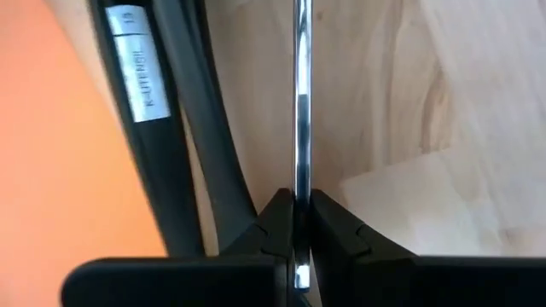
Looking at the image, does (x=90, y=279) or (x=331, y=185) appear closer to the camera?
(x=90, y=279)

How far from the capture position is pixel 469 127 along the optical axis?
0.096m

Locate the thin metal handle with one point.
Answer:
(300, 102)

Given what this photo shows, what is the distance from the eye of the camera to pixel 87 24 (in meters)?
0.131

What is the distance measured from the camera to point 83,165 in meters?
0.149

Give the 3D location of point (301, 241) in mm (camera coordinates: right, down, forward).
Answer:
(9, 29, 95)

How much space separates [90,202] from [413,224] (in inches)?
6.45

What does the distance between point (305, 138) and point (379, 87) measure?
0.111ft

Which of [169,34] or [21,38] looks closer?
[169,34]

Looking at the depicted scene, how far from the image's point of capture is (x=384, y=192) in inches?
4.27

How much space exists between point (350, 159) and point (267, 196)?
0.039 m

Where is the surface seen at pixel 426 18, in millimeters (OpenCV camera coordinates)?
(52, -47, 93)

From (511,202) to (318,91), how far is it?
79 millimetres

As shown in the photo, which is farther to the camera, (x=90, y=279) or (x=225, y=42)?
(x=225, y=42)

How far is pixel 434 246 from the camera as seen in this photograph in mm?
107

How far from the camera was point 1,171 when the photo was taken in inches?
6.60

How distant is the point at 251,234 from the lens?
0.224 feet

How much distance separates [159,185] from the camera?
11.1 centimetres
